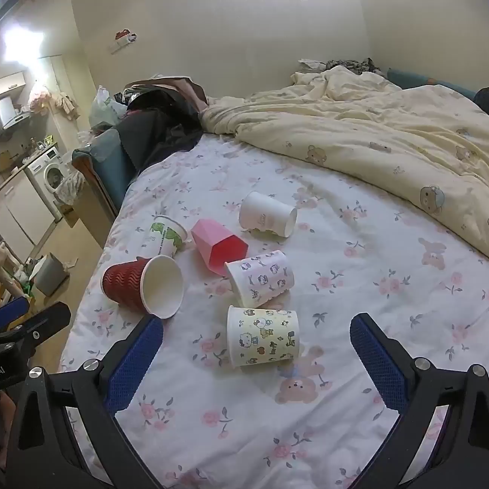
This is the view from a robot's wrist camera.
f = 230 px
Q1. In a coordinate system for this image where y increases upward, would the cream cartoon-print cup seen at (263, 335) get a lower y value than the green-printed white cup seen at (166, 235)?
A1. yes

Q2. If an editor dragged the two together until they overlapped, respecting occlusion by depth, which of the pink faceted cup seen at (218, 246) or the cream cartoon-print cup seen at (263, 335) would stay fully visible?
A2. the cream cartoon-print cup

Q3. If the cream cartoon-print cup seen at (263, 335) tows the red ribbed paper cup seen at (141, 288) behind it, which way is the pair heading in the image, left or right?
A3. right

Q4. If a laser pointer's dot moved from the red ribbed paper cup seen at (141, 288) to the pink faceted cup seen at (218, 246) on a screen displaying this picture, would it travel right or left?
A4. right

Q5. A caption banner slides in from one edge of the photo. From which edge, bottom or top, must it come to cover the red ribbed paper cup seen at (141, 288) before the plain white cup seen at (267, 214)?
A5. bottom

